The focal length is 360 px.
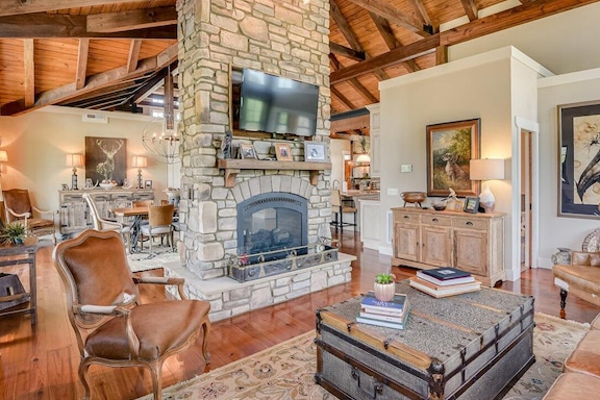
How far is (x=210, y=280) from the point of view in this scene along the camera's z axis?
3.78 meters

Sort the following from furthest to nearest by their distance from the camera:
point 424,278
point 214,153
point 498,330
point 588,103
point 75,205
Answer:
point 75,205, point 588,103, point 214,153, point 424,278, point 498,330

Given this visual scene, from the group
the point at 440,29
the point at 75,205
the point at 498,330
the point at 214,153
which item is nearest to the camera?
the point at 498,330

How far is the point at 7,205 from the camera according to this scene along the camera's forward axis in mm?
7853

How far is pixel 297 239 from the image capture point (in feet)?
15.1

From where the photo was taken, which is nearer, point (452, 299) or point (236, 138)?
point (452, 299)

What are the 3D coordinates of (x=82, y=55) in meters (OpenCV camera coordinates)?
(-3.66, -2.44, 6.01)

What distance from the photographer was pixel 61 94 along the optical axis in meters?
7.37

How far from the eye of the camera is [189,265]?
411 cm

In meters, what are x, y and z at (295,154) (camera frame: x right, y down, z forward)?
(-0.06, -0.58, 4.51)

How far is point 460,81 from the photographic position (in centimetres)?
515

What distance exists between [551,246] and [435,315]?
4239 mm

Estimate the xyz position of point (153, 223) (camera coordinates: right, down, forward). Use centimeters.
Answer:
(-253, 40, 620)

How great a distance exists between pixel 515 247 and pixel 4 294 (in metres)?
6.03

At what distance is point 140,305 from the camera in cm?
266

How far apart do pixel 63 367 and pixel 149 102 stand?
32.6ft

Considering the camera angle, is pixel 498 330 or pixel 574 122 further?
pixel 574 122

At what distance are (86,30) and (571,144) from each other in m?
6.96

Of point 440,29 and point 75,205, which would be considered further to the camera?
point 75,205

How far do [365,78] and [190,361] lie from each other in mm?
9150

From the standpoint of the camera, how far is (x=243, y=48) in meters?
3.99

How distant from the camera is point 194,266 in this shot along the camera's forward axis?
3.95m

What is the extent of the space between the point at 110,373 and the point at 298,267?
213 cm
